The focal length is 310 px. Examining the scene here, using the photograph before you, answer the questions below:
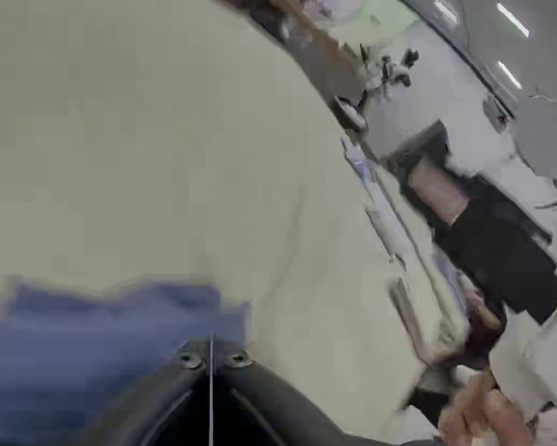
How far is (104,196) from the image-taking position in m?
0.19

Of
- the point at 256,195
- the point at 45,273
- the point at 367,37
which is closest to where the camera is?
the point at 45,273

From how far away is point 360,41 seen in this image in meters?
4.43

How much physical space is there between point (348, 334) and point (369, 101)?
4.23m

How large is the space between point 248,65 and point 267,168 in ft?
1.13

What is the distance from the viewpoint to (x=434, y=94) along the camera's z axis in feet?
14.67

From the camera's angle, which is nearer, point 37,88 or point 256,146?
point 37,88

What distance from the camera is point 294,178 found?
0.46 m

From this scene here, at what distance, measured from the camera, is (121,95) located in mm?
248

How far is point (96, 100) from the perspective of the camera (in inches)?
8.63

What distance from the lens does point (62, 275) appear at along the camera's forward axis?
0.462ft

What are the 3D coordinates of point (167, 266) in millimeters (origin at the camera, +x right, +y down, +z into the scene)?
(-77, 32, 205)

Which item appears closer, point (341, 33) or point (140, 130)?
point (140, 130)

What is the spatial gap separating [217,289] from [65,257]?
11.9 cm

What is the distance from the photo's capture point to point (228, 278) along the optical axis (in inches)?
9.81

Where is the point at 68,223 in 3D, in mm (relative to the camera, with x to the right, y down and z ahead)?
(-126, 2, 157)

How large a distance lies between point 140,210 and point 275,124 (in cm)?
37.3

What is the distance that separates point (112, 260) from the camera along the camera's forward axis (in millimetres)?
172

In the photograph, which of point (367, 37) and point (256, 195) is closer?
point (256, 195)

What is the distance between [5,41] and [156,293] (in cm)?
25.3

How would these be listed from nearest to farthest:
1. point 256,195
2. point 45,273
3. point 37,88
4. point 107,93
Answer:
point 45,273, point 37,88, point 107,93, point 256,195

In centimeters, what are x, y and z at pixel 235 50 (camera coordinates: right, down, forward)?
(-8.2, -38.9, 61.7)

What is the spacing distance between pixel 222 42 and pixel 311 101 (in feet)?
1.33
